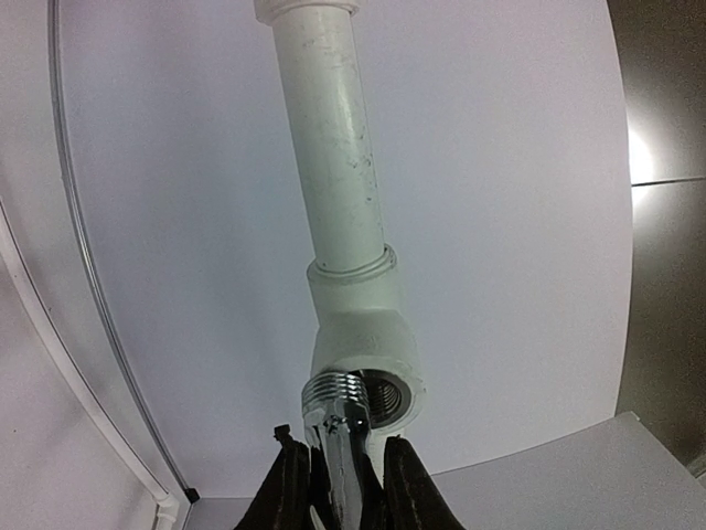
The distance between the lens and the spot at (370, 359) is eleven centimetres.
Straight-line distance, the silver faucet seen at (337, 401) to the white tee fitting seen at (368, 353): two centimetres.
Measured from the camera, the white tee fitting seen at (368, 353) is eleven centimetres away.
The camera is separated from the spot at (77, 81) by forty-five centimetres.
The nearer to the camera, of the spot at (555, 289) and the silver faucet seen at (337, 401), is the silver faucet seen at (337, 401).
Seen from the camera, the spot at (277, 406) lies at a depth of sixty-one centimetres.
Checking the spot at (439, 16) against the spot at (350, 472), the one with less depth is the spot at (350, 472).
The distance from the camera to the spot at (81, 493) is thirty-four centimetres.
